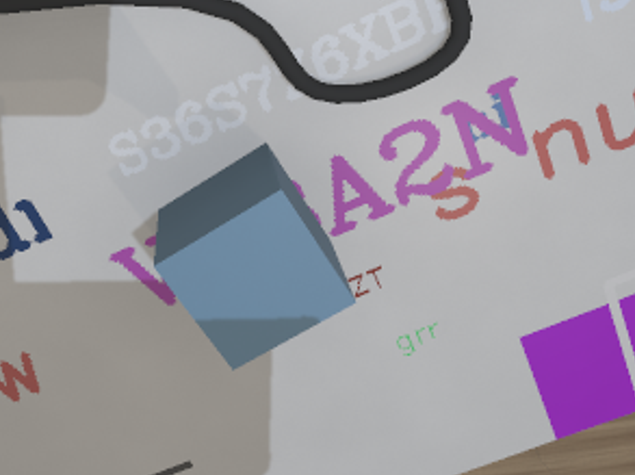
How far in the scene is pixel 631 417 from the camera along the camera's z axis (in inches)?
10.05

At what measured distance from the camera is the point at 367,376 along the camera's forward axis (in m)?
0.23

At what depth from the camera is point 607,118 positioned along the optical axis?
0.21 meters

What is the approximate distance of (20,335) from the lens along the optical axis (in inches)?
8.24

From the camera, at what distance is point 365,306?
0.731 ft

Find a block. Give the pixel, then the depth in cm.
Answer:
(250, 259), 17.2 cm

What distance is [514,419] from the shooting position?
248 mm
